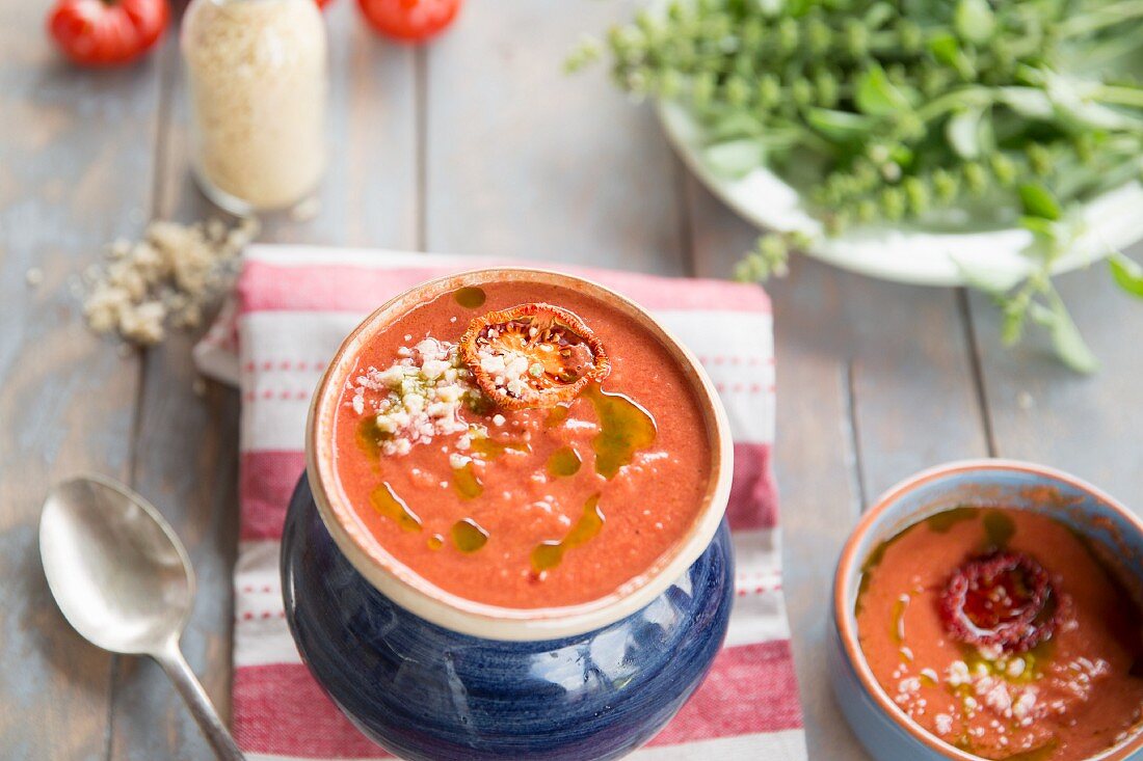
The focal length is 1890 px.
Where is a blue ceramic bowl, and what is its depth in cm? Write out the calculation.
Position in the image: (495, 676)
Edges: (296, 641), (700, 679)
Size in the image = √((700 − 296)² + (679 − 641)²) = 406 px
True size ≈ 10.8 cm
Depth = focal length × true size / size in the image = 1890 × 10.8 / 406 = 50.3 cm
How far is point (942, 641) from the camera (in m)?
0.58
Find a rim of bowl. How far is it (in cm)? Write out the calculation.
Position in the image: (463, 606)
Edges: (309, 459), (723, 508)
Size in the image = √((723 − 309)² + (508 − 459)²) = 417 px
True size ≈ 10.8 cm
Depth = focal length × true size / size in the image = 1890 × 10.8 / 417 = 48.9 cm
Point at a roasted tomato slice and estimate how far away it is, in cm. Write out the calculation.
Position in the image: (533, 355)
Edges: (460, 352), (607, 359)
Size in the image = √((607 − 460)² + (359 − 352)²) = 147 px
True size ≈ 4.1 cm
Depth = focal length × true size / size in the image = 1890 × 4.1 / 147 = 52.7 cm
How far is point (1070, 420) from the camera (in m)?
0.67
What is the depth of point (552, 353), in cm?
52.9
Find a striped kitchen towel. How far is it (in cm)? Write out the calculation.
Position in the image: (273, 461)
Edges: (201, 364), (780, 583)
Size in the image = √((780 − 201)² + (583 − 364)²) = 619 px
True size ≈ 20.0 cm
Depth = focal length × true size / size in the image = 1890 × 20.0 / 619 = 61.1 cm
